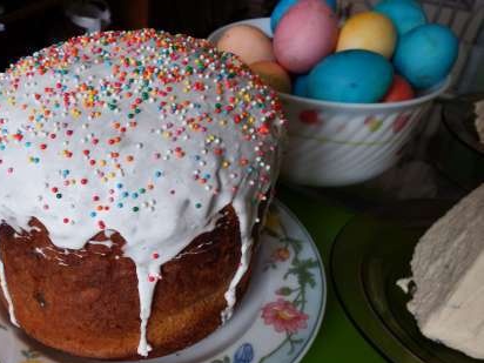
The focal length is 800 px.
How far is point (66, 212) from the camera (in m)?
0.415
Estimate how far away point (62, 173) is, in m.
0.418
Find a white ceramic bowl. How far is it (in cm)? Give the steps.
Location: (342, 133)
Endpoints: (208, 39), (403, 145)
Size in the image = sqrt((403 - 208)**2 + (145 - 39)**2) = 222 px
Actual size ~ 15.5 cm
Depth = focal length * actual size / size in the image = 800 * 15.5 / 222 = 55.9 cm
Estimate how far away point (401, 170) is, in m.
0.629
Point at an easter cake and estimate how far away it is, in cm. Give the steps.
Location: (122, 189)
Endpoints: (75, 354), (169, 34)
Size in the image = sqrt((169 - 75)**2 + (354 - 34)**2) = 334 px
Actual size ~ 18.6 cm
Depth = focal length * actual size / size in the image = 800 * 18.6 / 334 = 44.6 cm
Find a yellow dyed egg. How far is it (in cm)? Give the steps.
Location: (368, 34)
Endpoints: (341, 33), (396, 35)
Size in the image = sqrt((396 - 341)**2 + (35 - 33)**2) = 55 px
Actual size ~ 3.9 cm
Depth = focal length * actual size / size in the image = 800 * 3.9 / 55 = 56.7 cm
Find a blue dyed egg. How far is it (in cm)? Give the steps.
Location: (351, 78)
Endpoints: (308, 82), (392, 72)
Size in the image = sqrt((392 - 308)**2 + (82 - 72)**2) = 85 px
Actual size ~ 5.7 cm
Depth = focal length * actual size / size in the image = 800 * 5.7 / 85 = 53.6 cm
